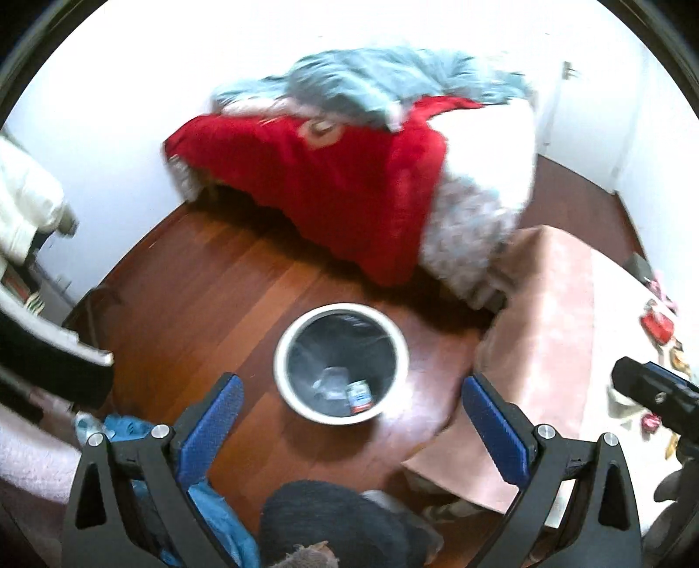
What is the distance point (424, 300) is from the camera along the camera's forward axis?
3.022 feet

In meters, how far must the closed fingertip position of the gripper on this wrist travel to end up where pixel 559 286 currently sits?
0.469

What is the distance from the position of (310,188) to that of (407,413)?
28.92 inches

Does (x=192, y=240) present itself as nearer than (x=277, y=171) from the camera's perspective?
No

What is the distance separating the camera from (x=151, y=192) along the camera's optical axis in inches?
42.94

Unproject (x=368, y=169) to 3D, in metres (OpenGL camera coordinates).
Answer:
(0.039, 0.328, -0.646)

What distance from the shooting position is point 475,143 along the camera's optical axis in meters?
0.654

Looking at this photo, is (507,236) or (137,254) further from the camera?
(137,254)

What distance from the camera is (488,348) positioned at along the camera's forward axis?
0.537 metres

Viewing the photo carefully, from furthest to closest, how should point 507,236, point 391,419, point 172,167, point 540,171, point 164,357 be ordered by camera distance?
point 540,171 → point 172,167 → point 164,357 → point 391,419 → point 507,236

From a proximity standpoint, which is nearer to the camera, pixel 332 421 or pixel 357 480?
pixel 332 421

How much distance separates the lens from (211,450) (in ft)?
0.253

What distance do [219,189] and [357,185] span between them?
1.160m

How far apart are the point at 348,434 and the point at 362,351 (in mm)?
244

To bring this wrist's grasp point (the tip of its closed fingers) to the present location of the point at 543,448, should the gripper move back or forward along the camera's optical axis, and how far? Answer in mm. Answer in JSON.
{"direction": "back", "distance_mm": 73}

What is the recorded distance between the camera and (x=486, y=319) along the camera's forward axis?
0.864 m

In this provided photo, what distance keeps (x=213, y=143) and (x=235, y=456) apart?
119.8cm

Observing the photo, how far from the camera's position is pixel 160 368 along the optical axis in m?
0.777

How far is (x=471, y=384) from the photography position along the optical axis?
0.337 feet

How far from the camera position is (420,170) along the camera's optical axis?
579 mm

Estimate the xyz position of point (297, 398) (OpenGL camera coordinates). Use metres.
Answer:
(-0.104, -0.194, -0.471)

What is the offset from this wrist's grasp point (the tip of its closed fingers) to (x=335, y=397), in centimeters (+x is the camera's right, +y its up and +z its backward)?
(-4.9, -25.1, -57.9)

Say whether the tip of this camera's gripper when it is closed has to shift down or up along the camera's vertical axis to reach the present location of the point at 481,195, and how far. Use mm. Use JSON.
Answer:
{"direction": "up", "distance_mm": 266}

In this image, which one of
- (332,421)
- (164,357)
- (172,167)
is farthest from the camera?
(172,167)

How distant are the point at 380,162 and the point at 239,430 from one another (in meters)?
0.840

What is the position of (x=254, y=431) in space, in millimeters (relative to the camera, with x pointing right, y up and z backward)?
(-286, -396, -671)

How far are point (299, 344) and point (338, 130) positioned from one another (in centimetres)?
58.7
